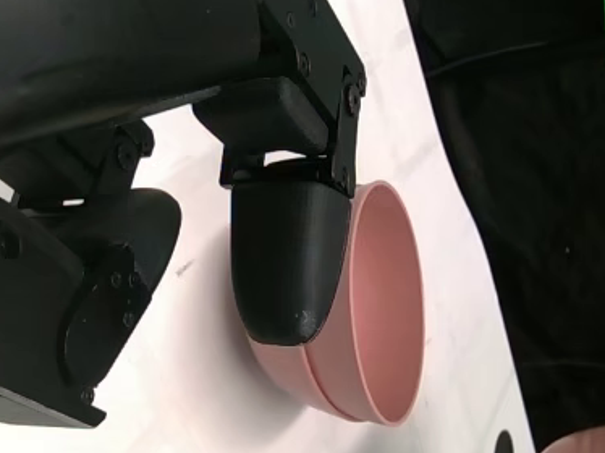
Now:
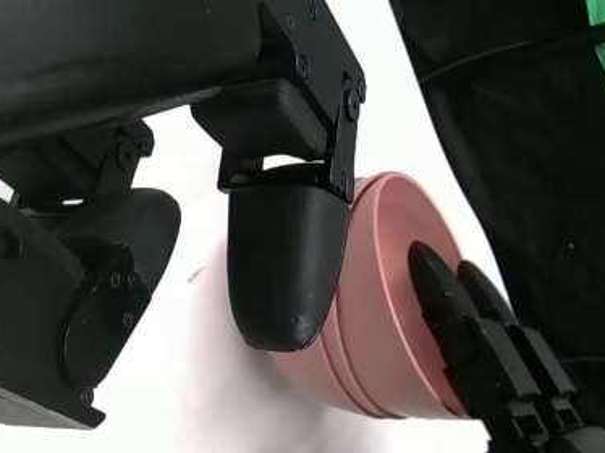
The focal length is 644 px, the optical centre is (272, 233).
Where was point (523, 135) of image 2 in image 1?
[529, 136]
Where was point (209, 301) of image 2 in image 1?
[196, 295]
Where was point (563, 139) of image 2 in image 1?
[569, 144]
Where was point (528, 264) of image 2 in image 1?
[523, 265]
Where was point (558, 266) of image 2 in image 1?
[553, 269]
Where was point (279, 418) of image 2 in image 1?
[258, 411]
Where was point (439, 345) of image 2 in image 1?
moved
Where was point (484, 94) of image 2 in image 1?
[493, 92]
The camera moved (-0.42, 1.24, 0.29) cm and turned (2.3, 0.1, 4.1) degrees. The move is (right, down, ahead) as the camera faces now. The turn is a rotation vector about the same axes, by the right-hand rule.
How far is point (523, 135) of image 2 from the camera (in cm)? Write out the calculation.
Same point in image 1: (529, 136)
Lens distortion: small
With the camera's turn undone = (529, 136) rotated by (-2.3, -0.1, -4.1) degrees = (520, 144)
Parallax in y = 144 - 135 = 9 px, too small to triangulate
Estimated depth: about 91.8 cm
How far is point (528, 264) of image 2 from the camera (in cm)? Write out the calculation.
Same point in image 1: (523, 265)
Lens distortion: small
With the camera's turn undone = (523, 265) rotated by (-2.3, -0.1, -4.1) degrees = (525, 273)
Parallax in y = 273 - 264 = 9 px, too small to triangulate
Estimated depth: about 98.5 cm
